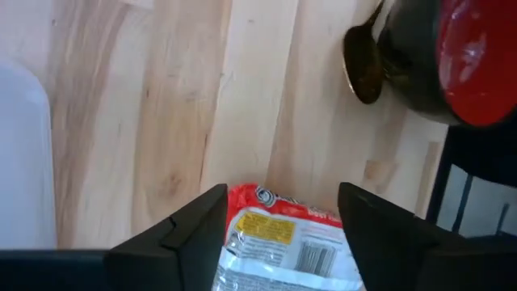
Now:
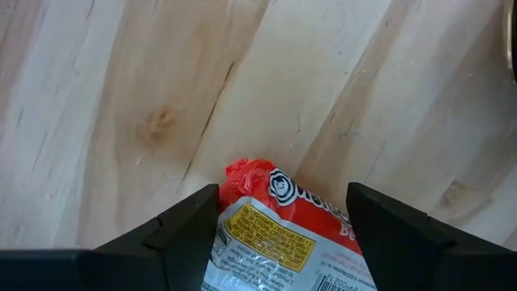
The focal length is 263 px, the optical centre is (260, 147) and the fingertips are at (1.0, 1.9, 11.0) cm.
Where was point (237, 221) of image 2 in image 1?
[243, 224]
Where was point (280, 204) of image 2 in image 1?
[267, 206]
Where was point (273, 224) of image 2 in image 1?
[267, 219]
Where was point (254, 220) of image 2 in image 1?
[255, 219]
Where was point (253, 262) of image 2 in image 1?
[261, 246]
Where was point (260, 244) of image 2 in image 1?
[263, 233]
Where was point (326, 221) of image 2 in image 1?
[298, 209]
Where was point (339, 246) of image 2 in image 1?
[309, 221]
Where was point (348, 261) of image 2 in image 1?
[317, 229]
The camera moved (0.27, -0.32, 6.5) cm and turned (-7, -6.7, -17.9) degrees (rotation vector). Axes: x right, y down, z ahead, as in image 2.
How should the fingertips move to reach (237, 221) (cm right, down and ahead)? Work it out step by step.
Same point in image 1: (243, 224)
Lens distortion: small
Corrected for the turn = (243, 224) rotated by (7, 6.7, 17.9) degrees = (256, 186)
Shift in y = 186 − 221 = -35 px
Pixels from centre = 186 − 147 = 39 px
Depth = (focal length × move down − pixels from centre × move ahead) ÷ shift = (263 × (-0.32) − 39 × 6.5) ÷ (-35) = (-84.16 − 253.5) ÷ (-35) = -337.66 ÷ (-35) = 9.6 cm
Right of the camera = (x − centre x) × depth ÷ focal length = (237 − 260) × 9.6 ÷ 263 = -0.8 cm
Down from the camera = (y − centre y) × depth ÷ focal length = (221 − 147) × 9.6 ÷ 263 = 2.7 cm
From the fingertips = (right, down, depth) − fingertips = (-0.8, 2.7, 9.6) − (1.0, 1.9, 11.0) = (-1.8, 0.8, -1.4) cm
Is that point where the fingertips would close? yes
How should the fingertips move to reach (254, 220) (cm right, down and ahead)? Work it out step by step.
Same point in image 1: (255, 219)
Lens distortion: small
Corrected for the turn = (255, 219) rotated by (7, 6.7, 17.9) degrees = (269, 186)
Shift in y = 186 − 220 = -34 px
Pixels from centre = 186 − 147 = 39 px
Depth = (focal length × move down − pixels from centre × move ahead) ÷ shift = (263 × (-0.32) − 39 × 6.5) ÷ (-34) = (-84.16 − 253.5) ÷ (-34) = -337.66 ÷ (-34) = 9.9 cm
Right of the camera = (x − centre x) × depth ÷ focal length = (254 − 260) × 9.9 ÷ 263 = -0.2 cm
Down from the camera = (y − centre y) × depth ÷ focal length = (220 − 147) × 9.9 ÷ 263 = 2.7 cm
From the fingertips = (right, down, depth) − fingertips = (-0.2, 2.7, 9.9) − (1.0, 1.9, 11.0) = (-1.2, 0.8, -1.1) cm
Is that point where the fingertips would close? yes
